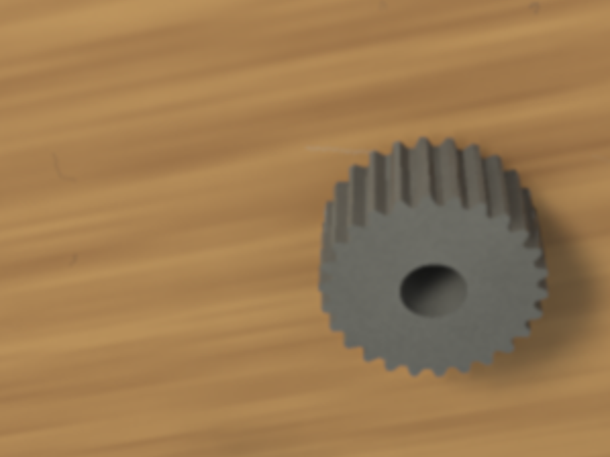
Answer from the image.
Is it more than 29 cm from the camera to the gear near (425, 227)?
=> No.
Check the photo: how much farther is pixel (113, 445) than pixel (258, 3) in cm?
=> 4.5 cm.
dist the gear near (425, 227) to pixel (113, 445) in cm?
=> 7.2 cm.
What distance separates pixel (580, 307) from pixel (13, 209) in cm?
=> 8.1 cm.
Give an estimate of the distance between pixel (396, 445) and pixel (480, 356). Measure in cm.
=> 3.6 cm.
